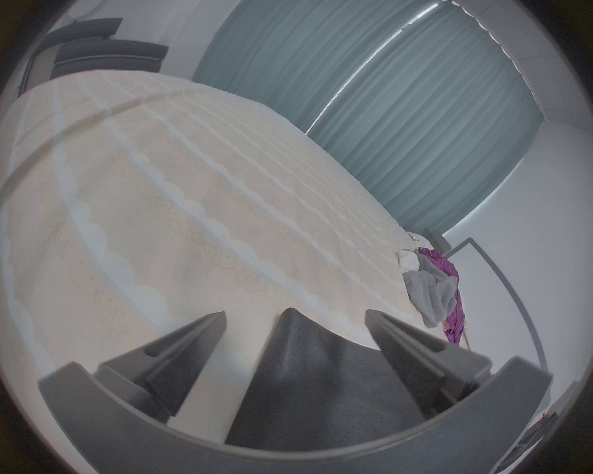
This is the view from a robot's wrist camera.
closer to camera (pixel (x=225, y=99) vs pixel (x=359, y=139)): Pixel (x=225, y=99).
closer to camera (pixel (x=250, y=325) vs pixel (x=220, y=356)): Pixel (x=220, y=356).
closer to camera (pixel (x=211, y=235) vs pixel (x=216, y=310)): Pixel (x=216, y=310).
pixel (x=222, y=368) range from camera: 0.069 m.
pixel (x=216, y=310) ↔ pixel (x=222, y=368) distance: 0.035 m.
